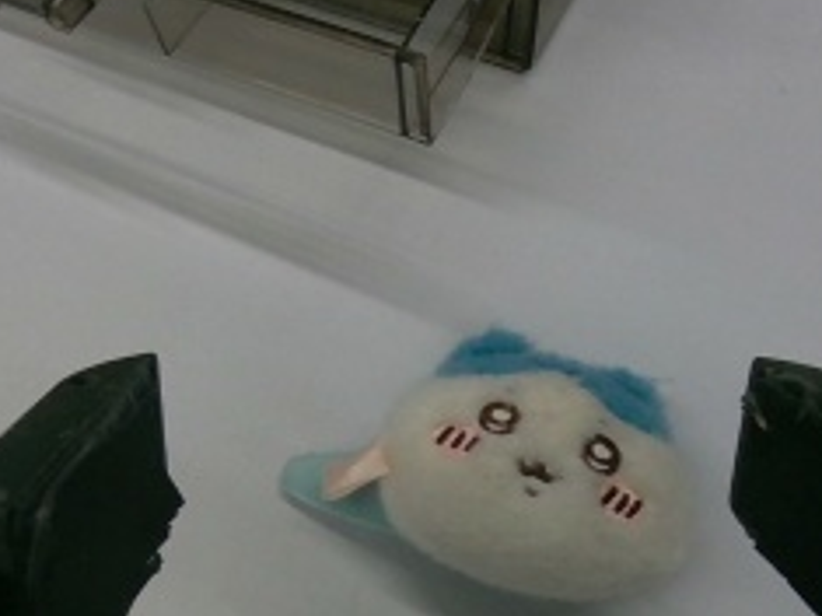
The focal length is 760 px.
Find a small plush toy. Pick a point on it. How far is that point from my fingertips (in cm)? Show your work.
Where the fingertips would meet: pixel (443, 393), depth ≈ 11.2 cm
Small plush toy: pixel (515, 474), depth ≈ 14.6 cm
Forward = object depth - fingertip depth = 14.6 - 11.2 = 3.4 cm
Right of the fingertips ≈ 1.7 cm
Down from the fingertips ≈ 1.7 cm
Total distance = √(forward² + right² + down²) = √(3.4² + 1.7² + 1.7²) = 4.2 cm
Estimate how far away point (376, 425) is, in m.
0.190
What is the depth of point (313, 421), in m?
0.192
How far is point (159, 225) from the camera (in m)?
0.223
